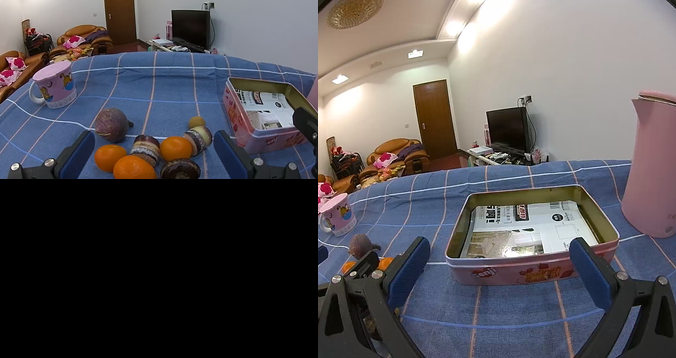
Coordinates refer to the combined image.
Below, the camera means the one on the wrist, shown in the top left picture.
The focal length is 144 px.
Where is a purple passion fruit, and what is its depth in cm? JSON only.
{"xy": [112, 128], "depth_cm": 17.6}
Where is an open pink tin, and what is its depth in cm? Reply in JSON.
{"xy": [235, 118], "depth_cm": 20.0}
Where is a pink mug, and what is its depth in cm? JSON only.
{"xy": [55, 87], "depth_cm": 24.8}
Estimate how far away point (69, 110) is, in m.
0.26
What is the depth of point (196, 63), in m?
0.32
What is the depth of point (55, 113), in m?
0.25
